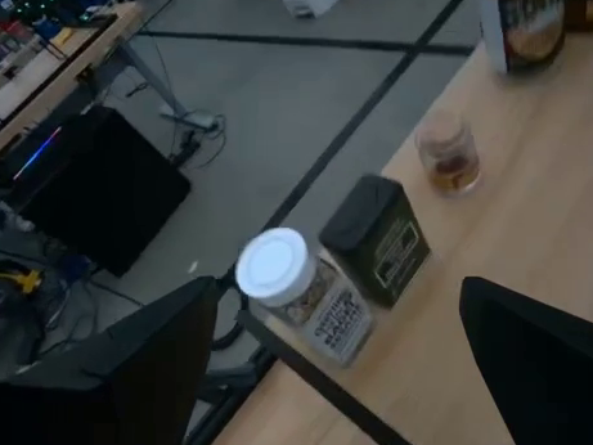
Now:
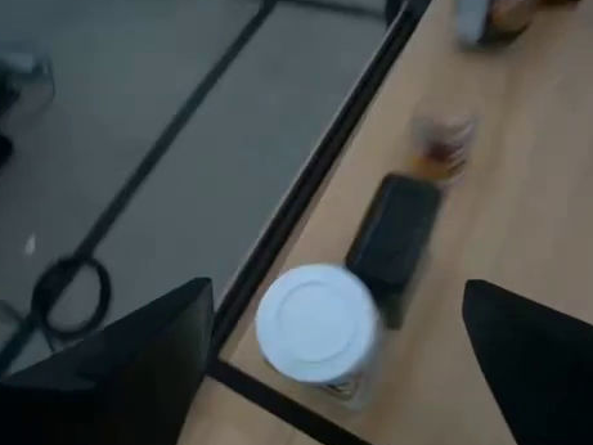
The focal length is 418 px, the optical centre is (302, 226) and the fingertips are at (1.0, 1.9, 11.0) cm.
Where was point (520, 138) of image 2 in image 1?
[536, 154]
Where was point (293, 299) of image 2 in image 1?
[262, 247]
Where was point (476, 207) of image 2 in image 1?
[480, 215]
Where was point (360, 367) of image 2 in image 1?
[299, 294]
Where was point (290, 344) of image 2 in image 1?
[253, 275]
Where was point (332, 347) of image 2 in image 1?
[277, 275]
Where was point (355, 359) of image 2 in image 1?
[291, 281]
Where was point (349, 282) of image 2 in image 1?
[298, 237]
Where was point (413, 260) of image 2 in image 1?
[367, 235]
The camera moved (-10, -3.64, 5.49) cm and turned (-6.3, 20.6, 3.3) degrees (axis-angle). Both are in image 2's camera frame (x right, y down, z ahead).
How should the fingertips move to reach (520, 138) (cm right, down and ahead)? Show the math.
In image 1: (536, 154)
Lens distortion: small
With the camera's turn undone = (536, 154) rotated by (6.3, -20.6, -3.3) degrees = (364, 109)
Parallax in x = 364 - 520 = -156 px
Pixels from centre = 364 - 302 = 62 px
Depth = (focal length × move right - pixels from centre × move ahead) / parallax = (418 × (-10) - 62 × 5.49) / (-156) = (-4180 - 340.38) / (-156) = -4520.38 / (-156) = 29.0 cm
Right of the camera ≈ 15.3 cm
Down from the camera ≈ -6.2 cm
Offset = (right, down, depth) - fingertips = (15.3, -6.2, 29.0) - (1.0, 1.9, 11.0) = (14.3, -8.1, 18.0) cm
Between the fingers? no
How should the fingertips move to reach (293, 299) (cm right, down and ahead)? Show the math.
In image 1: (262, 247)
Lens distortion: small
With the camera's turn undone = (262, 247) rotated by (6.3, -20.6, -3.3) degrees = (98, 207)
Parallax in x = 98 - 293 = -195 px
Pixels from centre = 98 - 302 = -204 px
Depth = (focal length × move right - pixels from centre × move ahead) / parallax = (418 × (-10) - (-204) × 5.49) / (-195) = (-4180 - (-1119.96)) / (-195) = -3060.04 / (-195) = 15.7 cm
Right of the camera = (x - centre x) × depth / focal length = (293 - 302) × 15.7 / 418 = -0.3 cm
Down from the camera = (y - centre y) × depth / focal length = (299 - 226) × 15.7 / 418 = 2.7 cm
Offset = (right, down, depth) - fingertips = (-0.3, 2.7, 15.7) - (1.0, 1.9, 11.0) = (-1.3, 0.8, 4.7) cm
Between the fingers? no
